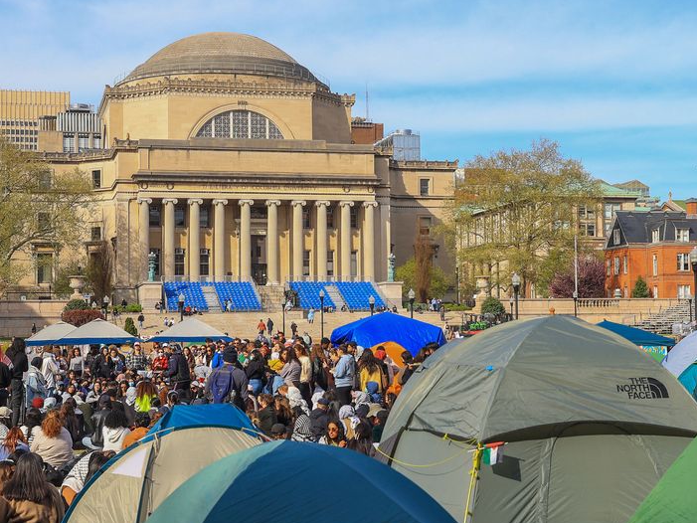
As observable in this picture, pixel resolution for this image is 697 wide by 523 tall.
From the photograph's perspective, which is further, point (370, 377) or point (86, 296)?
point (86, 296)

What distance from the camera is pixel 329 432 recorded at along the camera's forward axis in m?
14.9

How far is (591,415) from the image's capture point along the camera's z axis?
11004mm

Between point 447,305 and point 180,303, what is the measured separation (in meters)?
23.1

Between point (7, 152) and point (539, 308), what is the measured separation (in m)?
34.9

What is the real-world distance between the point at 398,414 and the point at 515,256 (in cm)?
6051

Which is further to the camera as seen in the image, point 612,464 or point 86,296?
point 86,296

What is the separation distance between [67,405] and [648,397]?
10.4 metres

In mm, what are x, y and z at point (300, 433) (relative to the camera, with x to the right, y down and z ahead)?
(-709, 2558, 16663)

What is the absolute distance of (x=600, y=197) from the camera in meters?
76.5

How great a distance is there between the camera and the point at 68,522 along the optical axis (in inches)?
423

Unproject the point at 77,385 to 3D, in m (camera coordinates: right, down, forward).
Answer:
(-5.73, 2.62, 23.89)

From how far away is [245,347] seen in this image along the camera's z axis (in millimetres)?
32017

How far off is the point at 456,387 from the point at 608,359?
165 centimetres

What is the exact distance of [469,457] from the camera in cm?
1127

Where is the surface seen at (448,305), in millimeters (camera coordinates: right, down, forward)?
(6934, 3053, 76712)

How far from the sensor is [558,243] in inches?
2934

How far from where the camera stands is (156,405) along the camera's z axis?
65.4ft

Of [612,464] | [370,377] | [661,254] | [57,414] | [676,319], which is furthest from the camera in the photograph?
[661,254]

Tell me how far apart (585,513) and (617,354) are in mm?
1797

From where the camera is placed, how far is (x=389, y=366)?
25469mm

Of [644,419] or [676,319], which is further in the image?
[676,319]

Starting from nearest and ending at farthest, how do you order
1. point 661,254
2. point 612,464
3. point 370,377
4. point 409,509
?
point 409,509 → point 612,464 → point 370,377 → point 661,254
